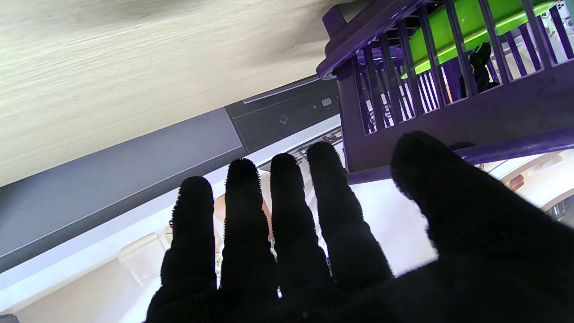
<question>Depth estimate for the point at column 506, row 127, please. [mm] Just the number.</question>
<answer>156</answer>
<question>What is the true 3D distance from the point at column 506, row 127 to the point at column 77, row 45? [mm] Just the number.</question>
<answer>299</answer>
<question>What is the distance between the point at column 184, row 98 and the point at column 327, row 64, measured point to point? [mm] Just the number.</question>
<answer>214</answer>
<question>Which has the lower depth value, the point at column 182, row 115 or the point at column 184, row 98?</question>
<answer>point at column 184, row 98</answer>
<question>Estimate depth: the point at column 381, row 15. [mm] Just the number.</question>
<answer>219</answer>
<question>I'd like the distance from the camera to the point at column 7, row 118. [mm] Just the number.</question>
<answer>218</answer>
<question>What distance separates the point at column 381, row 15 from the point at column 182, row 115? [mm] Just the number.</question>
<answer>354</answer>
<question>what is distance of the point at column 327, row 64 to the camera
[mm] Just the number.</question>
<answer>284</answer>
